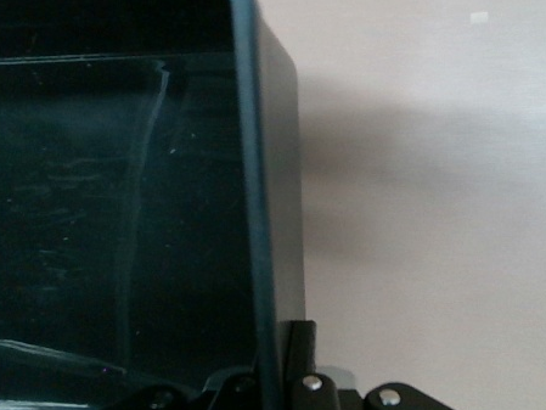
> Camera distance of the spot at pixel (85, 376)?
The camera is 9.4 inches from the spot at pixel (85, 376).
> Compared with the spot at pixel (76, 359), is the spot at pixel (178, 403) farther from the camera? Yes or no?
no
> Is the spot at pixel (7, 94) nearer the camera than the spot at pixel (461, 151) is? Yes or no?
yes
> So how far away from us is the spot at pixel (349, 167) in this picture?
I'd estimate 11.9 inches.
> distance the spot at pixel (178, 403) and the spot at pixel (7, 94)
The distance is about 6.5 inches.
> Give me the depth of the spot at pixel (208, 376).
Roughly 9.0 inches.
